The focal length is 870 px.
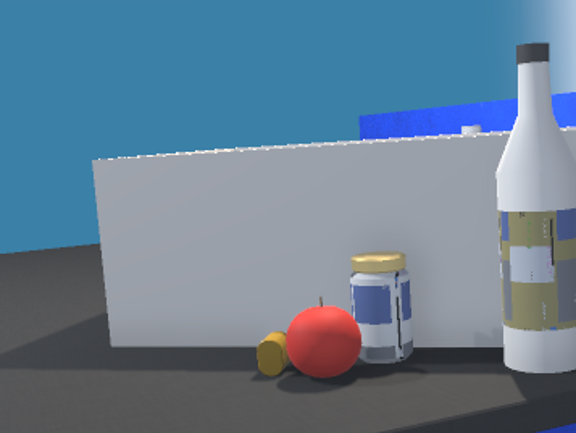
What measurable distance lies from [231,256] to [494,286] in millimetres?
293

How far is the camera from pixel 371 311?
85.5cm

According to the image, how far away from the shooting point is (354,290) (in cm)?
86.8

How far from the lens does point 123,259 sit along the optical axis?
102.4cm

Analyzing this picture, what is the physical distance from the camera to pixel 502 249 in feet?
2.63

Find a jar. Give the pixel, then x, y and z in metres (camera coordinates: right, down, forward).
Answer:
(381, 306), at (0.093, 0.088, 0.852)

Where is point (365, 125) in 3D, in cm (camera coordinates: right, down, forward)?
(21.7, -25.4, 241.6)

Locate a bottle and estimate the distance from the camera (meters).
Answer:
(539, 231), 0.771 meters

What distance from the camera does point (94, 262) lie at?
1.85 m

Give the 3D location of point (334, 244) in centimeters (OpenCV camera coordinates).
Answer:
(5.1, 3.0, 93.6)

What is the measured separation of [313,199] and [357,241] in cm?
6.6

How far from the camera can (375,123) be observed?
235.6cm

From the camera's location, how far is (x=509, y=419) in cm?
70.3

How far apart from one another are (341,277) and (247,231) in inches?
4.61

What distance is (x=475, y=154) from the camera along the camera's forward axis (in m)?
0.88

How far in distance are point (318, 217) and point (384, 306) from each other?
0.14m
